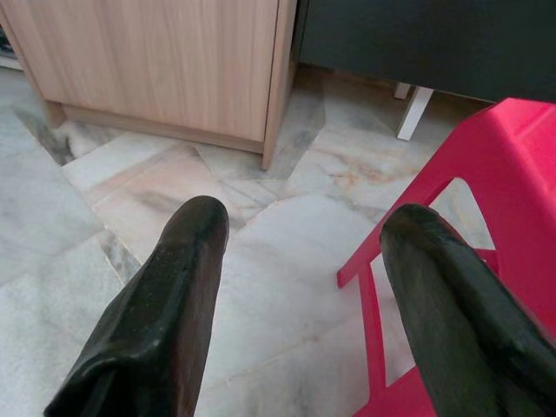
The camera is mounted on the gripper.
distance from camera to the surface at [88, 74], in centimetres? Approximately 75.5 cm.
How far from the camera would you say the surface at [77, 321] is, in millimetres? Approximately 589 mm.
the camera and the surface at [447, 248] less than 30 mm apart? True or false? False.
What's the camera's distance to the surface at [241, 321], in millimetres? Approximately 622 mm.
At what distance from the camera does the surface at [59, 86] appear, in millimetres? Approximately 791 mm.
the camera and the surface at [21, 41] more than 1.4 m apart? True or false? False.
